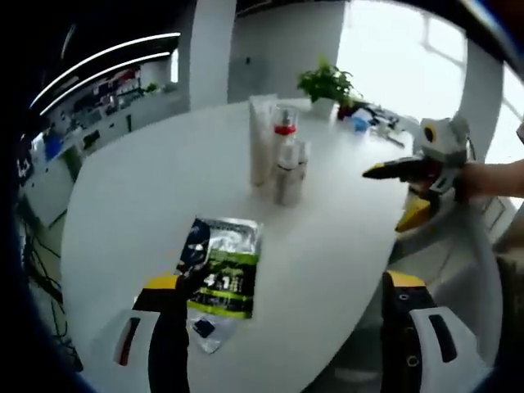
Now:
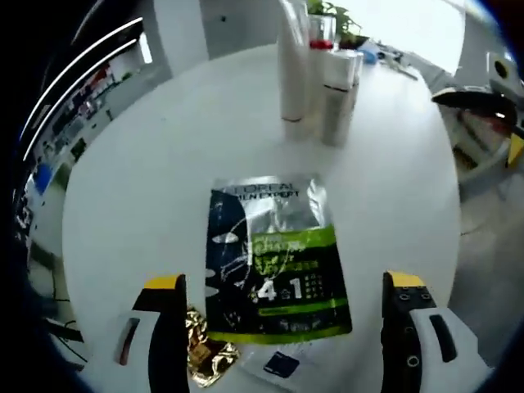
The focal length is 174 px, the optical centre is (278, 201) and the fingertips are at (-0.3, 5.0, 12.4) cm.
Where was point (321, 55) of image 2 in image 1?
[280, 139]
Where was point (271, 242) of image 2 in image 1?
[219, 255]
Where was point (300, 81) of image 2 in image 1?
[262, 158]
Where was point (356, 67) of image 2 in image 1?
[301, 151]
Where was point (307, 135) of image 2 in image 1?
[266, 195]
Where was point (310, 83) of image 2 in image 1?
[271, 159]
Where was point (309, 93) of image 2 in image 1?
[270, 166]
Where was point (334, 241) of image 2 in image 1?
[255, 263]
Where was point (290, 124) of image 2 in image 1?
[254, 186]
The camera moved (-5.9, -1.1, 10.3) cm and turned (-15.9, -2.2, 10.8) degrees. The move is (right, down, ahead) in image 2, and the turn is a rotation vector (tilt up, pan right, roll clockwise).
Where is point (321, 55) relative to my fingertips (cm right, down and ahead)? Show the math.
Match in image 1: (280, 139)
Lens distortion: too large to triangulate
Estimated depth: about 14.3 cm
Right of the camera: about 4.9 cm
Down from the camera: about -16.9 cm
From the fingertips = (right, down, depth) - fingertips = (4.9, -16.9, 14.3) - (-0.3, 5.0, 12.4) = (5.2, -21.9, 1.9) cm
If I closed now, would that point be between the fingertips? no
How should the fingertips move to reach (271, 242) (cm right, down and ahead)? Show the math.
Match in image 1: (219, 255)
Lens distortion: too large to triangulate
Estimated depth: about 14.7 cm
Right of the camera: about -0.7 cm
Down from the camera: about 3.6 cm
From the fingertips = (right, down, depth) - fingertips = (-0.7, 3.6, 14.7) - (-0.3, 5.0, 12.4) = (-0.4, -1.4, 2.3) cm
If I closed now, would that point be between the fingertips? no
